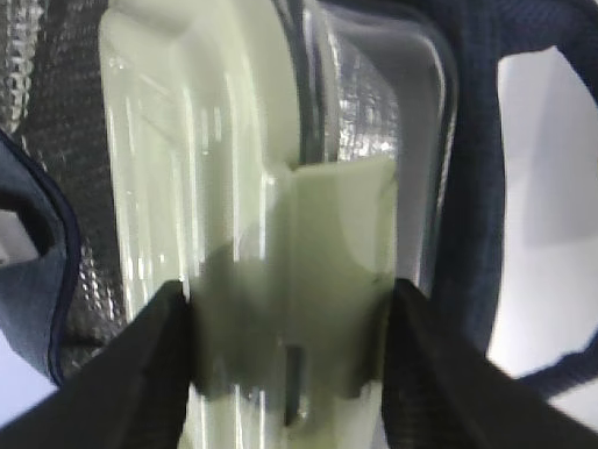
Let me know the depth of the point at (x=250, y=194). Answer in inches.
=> 3.6 in, roughly.
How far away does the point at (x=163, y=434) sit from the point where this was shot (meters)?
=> The depth is 0.092 m.
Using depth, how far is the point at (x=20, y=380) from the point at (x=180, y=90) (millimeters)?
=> Roughly 1201 mm.
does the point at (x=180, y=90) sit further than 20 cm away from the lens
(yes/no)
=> No.
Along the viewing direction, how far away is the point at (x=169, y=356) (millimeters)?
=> About 94 mm from the camera.
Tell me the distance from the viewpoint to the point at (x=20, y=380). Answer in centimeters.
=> I'd estimate 112.6 cm.
